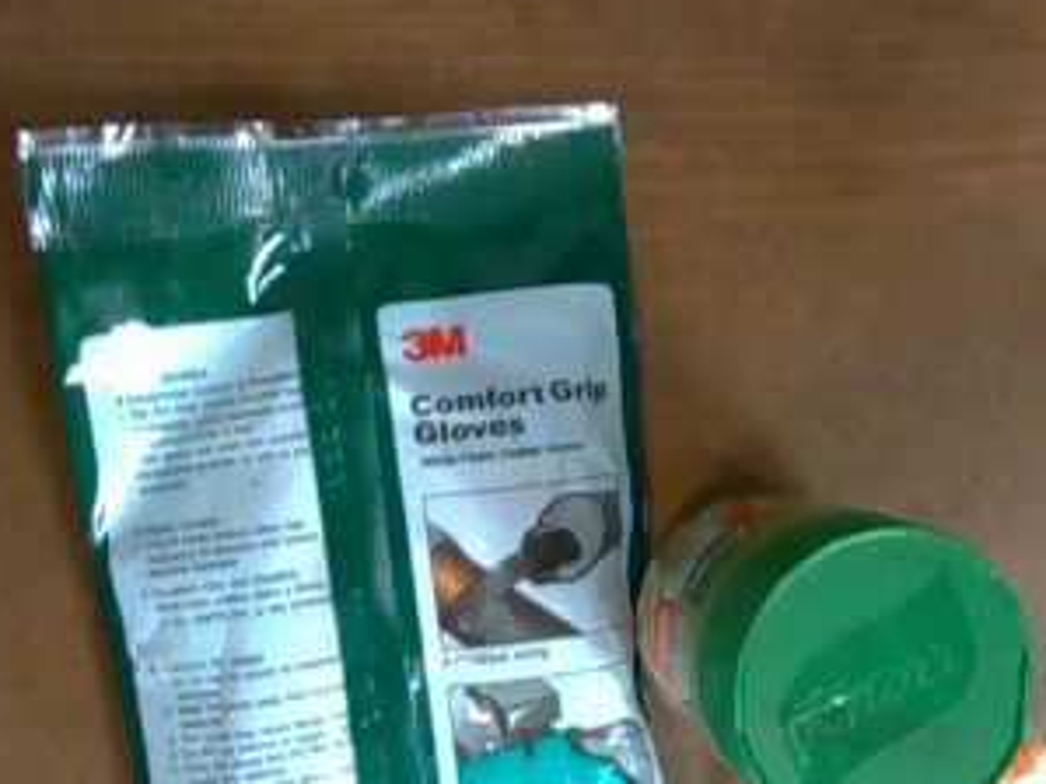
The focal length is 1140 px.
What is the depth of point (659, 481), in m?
0.302
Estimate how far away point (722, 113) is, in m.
0.296
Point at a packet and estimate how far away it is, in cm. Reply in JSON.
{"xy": [341, 288], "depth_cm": 27.2}
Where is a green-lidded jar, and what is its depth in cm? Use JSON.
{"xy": [837, 645], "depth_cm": 22.5}
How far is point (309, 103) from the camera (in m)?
0.278
